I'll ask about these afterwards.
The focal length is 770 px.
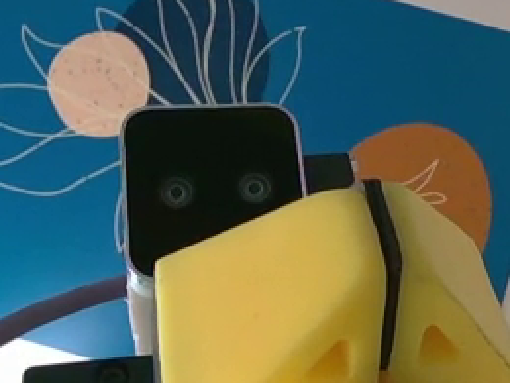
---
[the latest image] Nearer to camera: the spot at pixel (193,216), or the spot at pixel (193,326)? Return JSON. {"result": "spot at pixel (193,326)"}
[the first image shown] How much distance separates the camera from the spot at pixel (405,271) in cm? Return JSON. {"result_cm": 8}
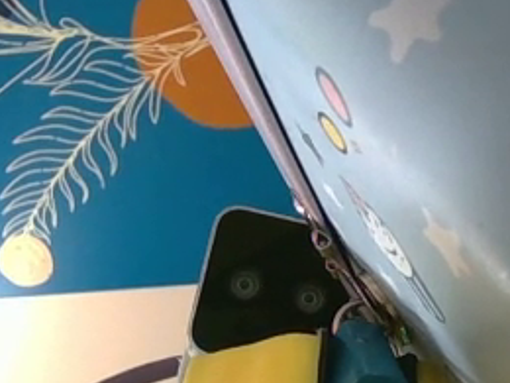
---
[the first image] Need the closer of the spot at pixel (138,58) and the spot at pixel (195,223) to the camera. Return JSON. {"result": "spot at pixel (195,223)"}
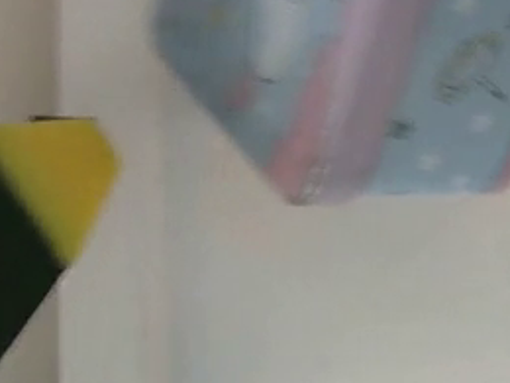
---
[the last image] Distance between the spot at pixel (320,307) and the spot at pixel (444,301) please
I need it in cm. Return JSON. {"result_cm": 8}
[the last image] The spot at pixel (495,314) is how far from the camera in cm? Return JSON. {"result_cm": 24}
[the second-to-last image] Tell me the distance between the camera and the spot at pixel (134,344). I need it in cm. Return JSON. {"result_cm": 76}
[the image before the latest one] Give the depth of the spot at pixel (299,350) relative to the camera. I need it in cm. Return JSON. {"result_cm": 13}
